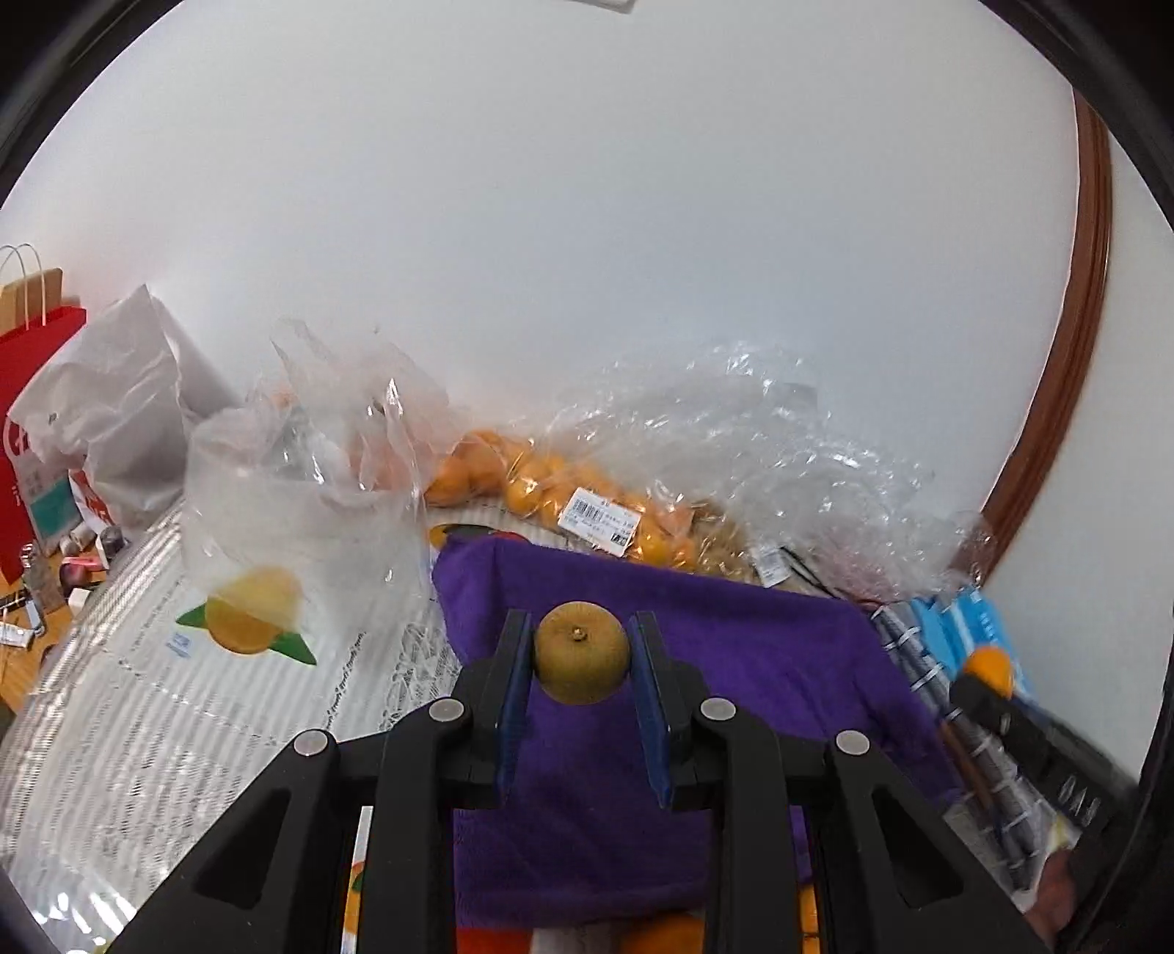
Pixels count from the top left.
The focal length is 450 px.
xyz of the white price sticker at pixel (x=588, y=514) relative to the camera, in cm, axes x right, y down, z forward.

0.6, 0.4, 35.5

